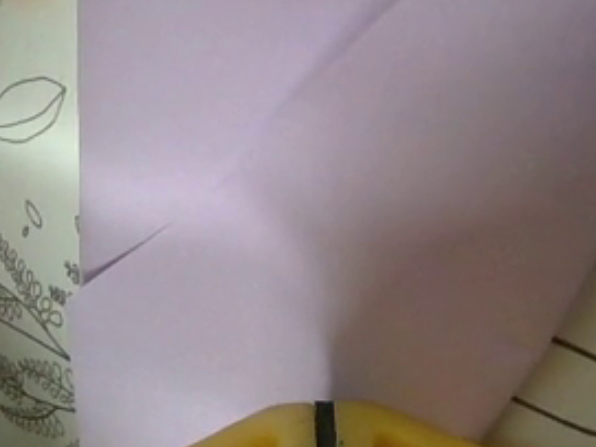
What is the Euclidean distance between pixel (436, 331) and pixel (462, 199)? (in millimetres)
14 mm
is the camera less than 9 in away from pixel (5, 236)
Yep
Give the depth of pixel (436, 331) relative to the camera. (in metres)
0.085 m
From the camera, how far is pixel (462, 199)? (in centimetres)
7.8 cm
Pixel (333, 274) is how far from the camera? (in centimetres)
8.9 cm
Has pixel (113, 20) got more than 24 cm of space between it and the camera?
Nope
